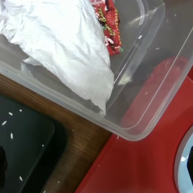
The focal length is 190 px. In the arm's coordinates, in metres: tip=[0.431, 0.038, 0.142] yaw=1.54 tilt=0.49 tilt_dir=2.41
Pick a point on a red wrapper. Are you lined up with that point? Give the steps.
Red wrapper: at (107, 17)
Where the gripper would land: (59, 105)
Error right in the image ≈ 0.057 m
Error up in the image ≈ 0.110 m
Image right, in the arm's axes = (cos(yaw), sin(yaw)) = (cos(1.54), sin(1.54)) = (0.031, 1.000)
Image up, in the arm's axes = (-sin(yaw), cos(yaw)) = (-1.000, 0.031)
Move = error right × image right + error up × image up = 0.057 × (0.031, 1.000) + 0.110 × (-1.000, 0.031) = (-0.108, 0.060) m
Goal = tip + move = (0.431, 0.038) + (-0.108, 0.060) = (0.323, 0.098) m
Length of the move = √((-0.108)² + 0.060²) = 0.124 m
Lined up (within 0.02 m)? 0.124 ≥ 0.02, so no
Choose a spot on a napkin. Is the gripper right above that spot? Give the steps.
Napkin: at (63, 42)
Where the gripper would land: (59, 105)
Error right in the image ≈ -0.001 m
Error up in the image ≈ 0.071 m
Image right, in the arm's axes = (cos(yaw), sin(yaw)) = (cos(1.54), sin(1.54)) = (0.031, 1.000)
Image up, in the arm's axes = (-sin(yaw), cos(yaw)) = (-1.000, 0.031)
Move = error right × image right + error up × image up = -0.001 × (0.031, 1.000) + 0.071 × (-1.000, 0.031) = (-0.071, 0.001) m
Goal = tip + move = (0.431, 0.038) + (-0.071, 0.001) = (0.360, 0.039) m
Length of the move = √((-0.071)² + 0.001²) = 0.071 m
Lined up (within 0.02 m)? 0.071 ≥ 0.02, so no
